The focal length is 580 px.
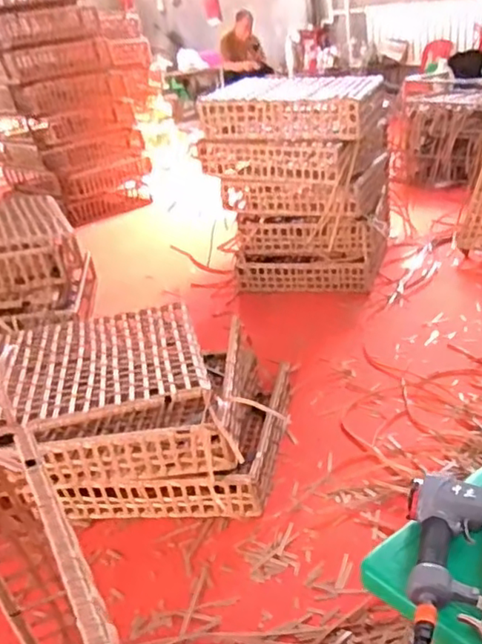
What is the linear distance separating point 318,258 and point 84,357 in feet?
4.76

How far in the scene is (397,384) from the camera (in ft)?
6.64

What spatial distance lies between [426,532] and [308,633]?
0.60 metres

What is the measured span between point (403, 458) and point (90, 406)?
85.6 centimetres

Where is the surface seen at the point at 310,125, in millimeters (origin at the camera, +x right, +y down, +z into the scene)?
(302, -720, 2555)

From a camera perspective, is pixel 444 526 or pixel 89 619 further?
pixel 444 526

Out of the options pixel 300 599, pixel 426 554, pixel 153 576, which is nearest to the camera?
pixel 426 554

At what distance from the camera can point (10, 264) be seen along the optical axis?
7.585 feet

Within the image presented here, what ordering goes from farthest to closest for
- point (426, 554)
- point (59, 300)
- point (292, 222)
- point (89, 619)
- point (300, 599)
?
point (292, 222) > point (59, 300) > point (300, 599) > point (426, 554) > point (89, 619)

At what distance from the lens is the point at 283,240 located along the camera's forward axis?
292.0cm

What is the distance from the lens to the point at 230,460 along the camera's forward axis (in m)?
1.44

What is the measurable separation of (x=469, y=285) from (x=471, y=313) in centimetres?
31.3

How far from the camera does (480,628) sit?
21.92 inches

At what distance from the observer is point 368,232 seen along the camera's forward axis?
9.336ft

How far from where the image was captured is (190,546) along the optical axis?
1.44 meters

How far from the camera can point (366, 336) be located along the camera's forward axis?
237.3 centimetres

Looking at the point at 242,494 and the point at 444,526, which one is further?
the point at 242,494

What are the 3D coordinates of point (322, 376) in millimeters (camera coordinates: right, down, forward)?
(296, 197, 2107)

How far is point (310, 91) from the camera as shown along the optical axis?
264.5cm

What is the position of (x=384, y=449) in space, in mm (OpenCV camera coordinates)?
(434, 381, 1703)

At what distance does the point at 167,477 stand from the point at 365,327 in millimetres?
1259

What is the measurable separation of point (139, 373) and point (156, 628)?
26.86 inches
